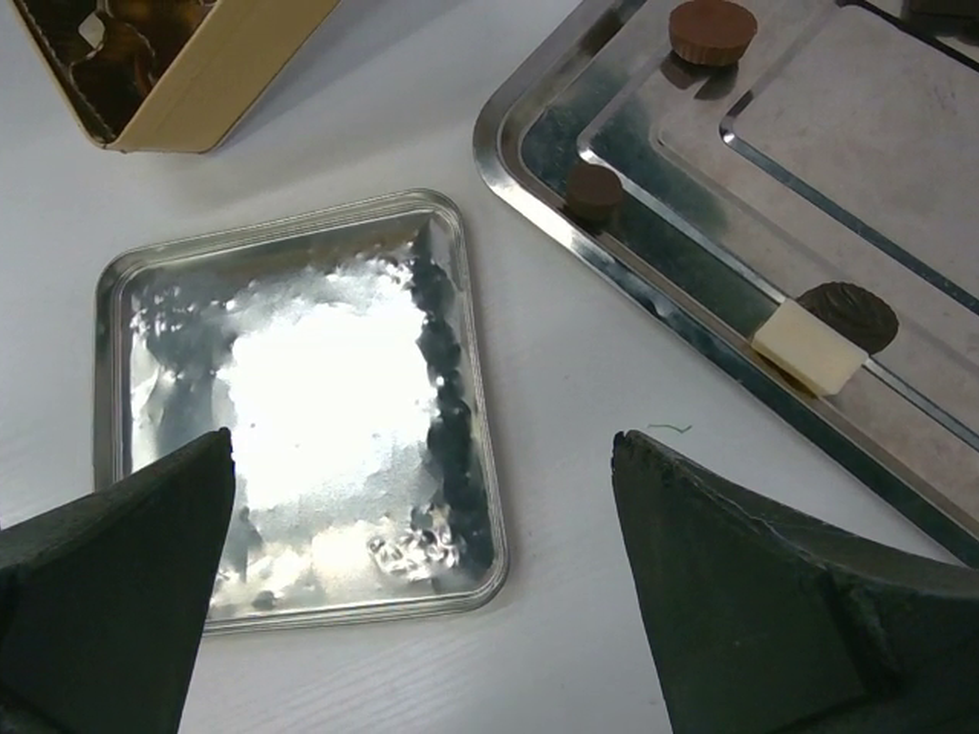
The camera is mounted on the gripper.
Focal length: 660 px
Operator: Can you say whether the silver metal tray at [861, 161] must move left to come in line with the gripper, which is not moving? Answer yes or no.
Robot: yes
Operator: For the gripper to distance itself from the cream-white cube at [797, 343], does it need to move left or right?
Robot: left
Operator: Down or up in the picture: which way must the silver metal tray at [861, 161] go to end up at the cream-white cube at [797, 343]?
Robot: down
